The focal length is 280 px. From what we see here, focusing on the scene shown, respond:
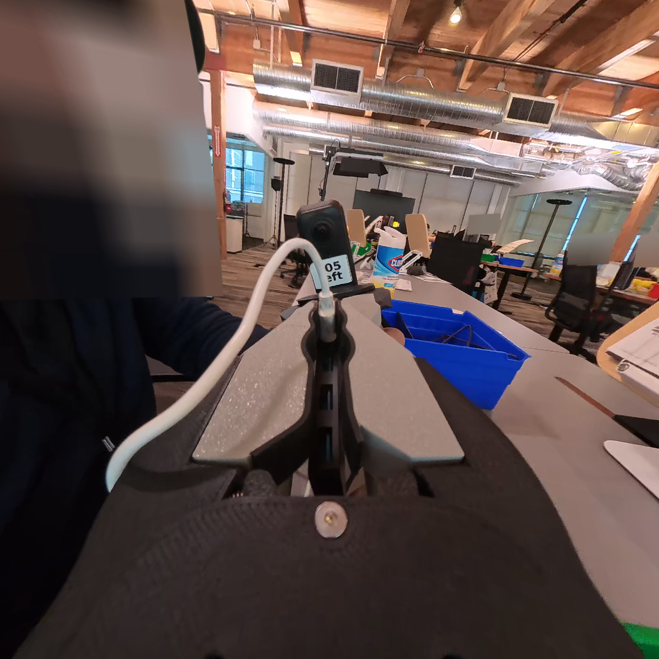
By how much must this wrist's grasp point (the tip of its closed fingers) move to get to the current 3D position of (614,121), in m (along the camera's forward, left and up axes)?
(3.835, -4.116, 2.983)

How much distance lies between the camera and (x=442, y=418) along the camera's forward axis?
0.241 feet

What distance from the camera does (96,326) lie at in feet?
0.956

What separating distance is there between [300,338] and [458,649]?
83mm

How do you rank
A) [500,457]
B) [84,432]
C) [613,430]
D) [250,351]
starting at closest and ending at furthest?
[500,457] < [250,351] < [84,432] < [613,430]

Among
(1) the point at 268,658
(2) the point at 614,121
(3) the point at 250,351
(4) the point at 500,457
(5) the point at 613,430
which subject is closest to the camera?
(1) the point at 268,658

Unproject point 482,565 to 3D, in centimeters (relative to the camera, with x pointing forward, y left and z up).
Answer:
(4.4, -2.4, -3.8)

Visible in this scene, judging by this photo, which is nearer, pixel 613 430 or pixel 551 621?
pixel 551 621

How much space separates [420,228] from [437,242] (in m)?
1.294

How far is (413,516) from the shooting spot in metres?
0.050

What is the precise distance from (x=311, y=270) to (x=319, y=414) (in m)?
0.195

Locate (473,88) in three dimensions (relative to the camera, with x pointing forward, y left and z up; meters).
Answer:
(4.361, -2.271, 3.797)

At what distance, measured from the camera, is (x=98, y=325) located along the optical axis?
0.960ft

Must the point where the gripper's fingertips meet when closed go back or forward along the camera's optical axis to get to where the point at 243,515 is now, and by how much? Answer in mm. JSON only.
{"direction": "back", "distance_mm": 102}

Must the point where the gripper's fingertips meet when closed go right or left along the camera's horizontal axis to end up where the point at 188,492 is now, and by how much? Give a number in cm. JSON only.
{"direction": "left", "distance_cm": 2.9}

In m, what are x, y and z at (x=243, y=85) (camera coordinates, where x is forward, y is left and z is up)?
(4.534, 1.410, 4.005)

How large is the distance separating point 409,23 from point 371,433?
5343 mm

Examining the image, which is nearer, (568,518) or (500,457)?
(500,457)

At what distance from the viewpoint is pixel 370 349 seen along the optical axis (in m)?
0.098

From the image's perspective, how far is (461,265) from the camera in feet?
8.496

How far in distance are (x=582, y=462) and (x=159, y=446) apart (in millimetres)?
478

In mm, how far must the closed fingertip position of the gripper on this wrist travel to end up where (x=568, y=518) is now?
330

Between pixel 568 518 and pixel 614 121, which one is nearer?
pixel 568 518

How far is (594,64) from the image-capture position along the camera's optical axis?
3290 millimetres

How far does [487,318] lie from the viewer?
3.125ft

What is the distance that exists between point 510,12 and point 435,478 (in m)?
4.866

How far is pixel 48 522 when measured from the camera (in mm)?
222
